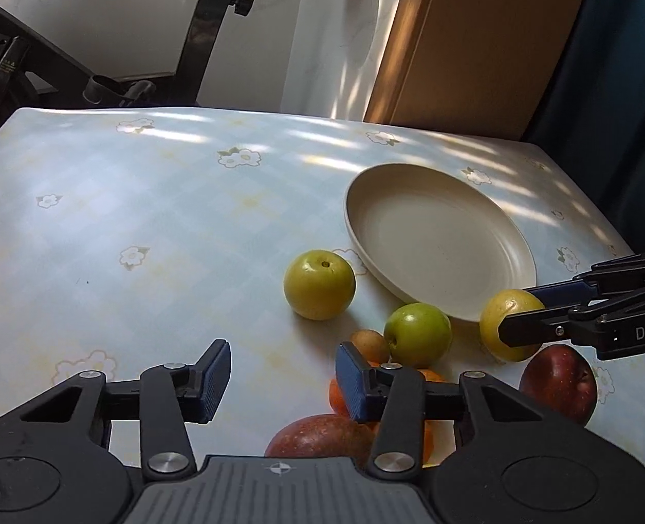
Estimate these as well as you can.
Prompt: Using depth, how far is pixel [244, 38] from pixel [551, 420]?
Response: 110.3 centimetres.

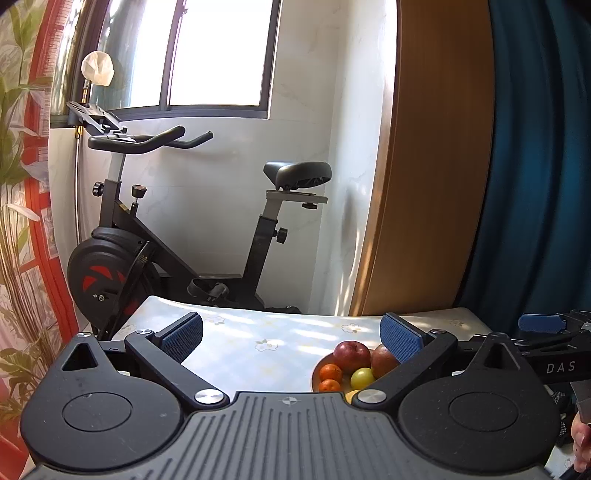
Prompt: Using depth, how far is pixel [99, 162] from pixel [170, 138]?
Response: 72.0 centimetres.

